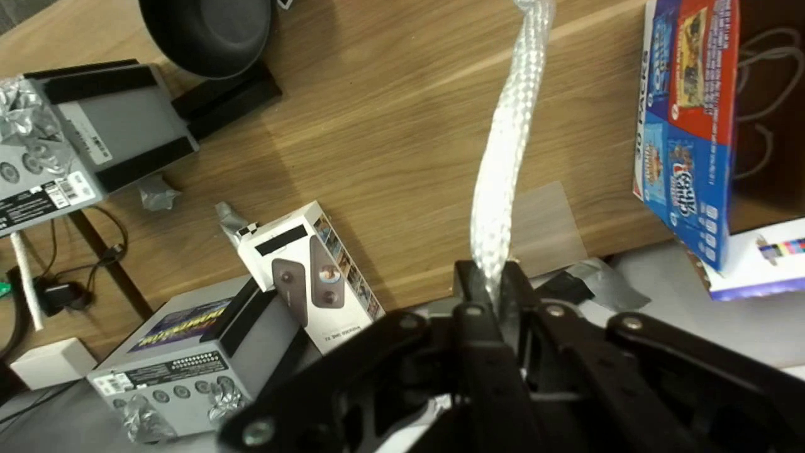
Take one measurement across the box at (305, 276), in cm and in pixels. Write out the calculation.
Physical span ≈ 12.2 cm
Endpoints: (280, 294), (346, 250)
Span in pixels = sqrt((346 - 280)^2 + (294 - 250)^2) = 79 px
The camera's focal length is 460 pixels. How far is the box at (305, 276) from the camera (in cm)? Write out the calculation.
Distance from the camera = focal length * physical span / span in pixels = 460 * 12.2 / 79 = 71.0 cm
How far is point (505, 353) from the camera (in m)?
0.101
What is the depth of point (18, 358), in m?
0.936
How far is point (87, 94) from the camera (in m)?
0.522
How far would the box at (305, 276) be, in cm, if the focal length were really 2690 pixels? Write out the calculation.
Distance from the camera = focal length * physical span / span in pixels = 2690 * 12.2 / 79 = 415.4 cm
